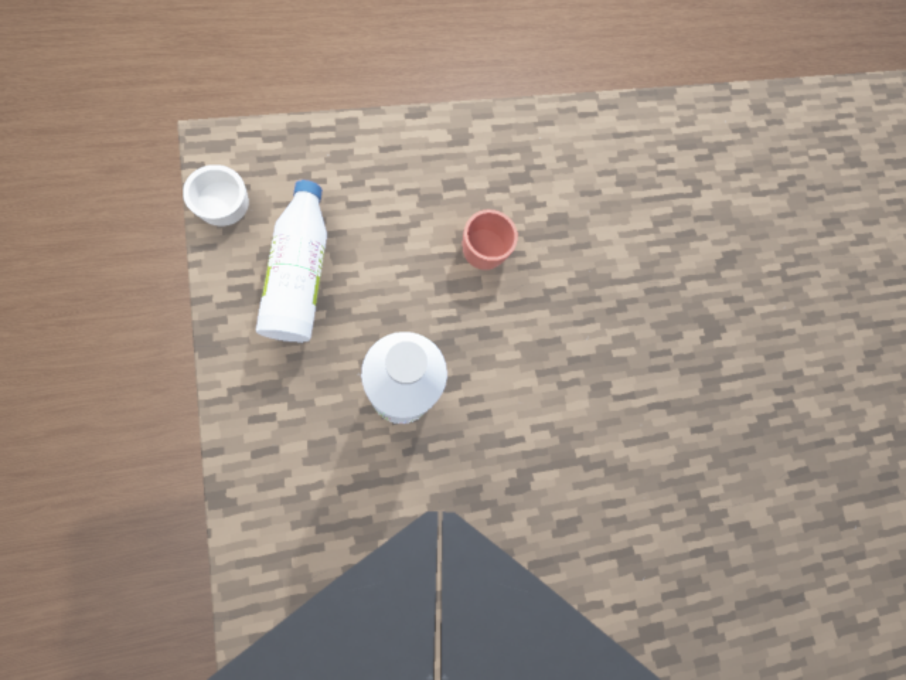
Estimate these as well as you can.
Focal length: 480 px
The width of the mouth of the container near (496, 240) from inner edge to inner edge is 5.4 centimetres.
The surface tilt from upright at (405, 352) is 90 deg.
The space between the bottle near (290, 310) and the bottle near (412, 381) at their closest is 7.7 centimetres.
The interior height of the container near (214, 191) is 2.2 centimetres.
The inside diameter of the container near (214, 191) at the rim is 5.4 centimetres.
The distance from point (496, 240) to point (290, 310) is 25.5 centimetres.
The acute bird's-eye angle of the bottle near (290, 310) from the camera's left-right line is 85 deg.
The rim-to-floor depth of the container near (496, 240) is 3.8 centimetres.
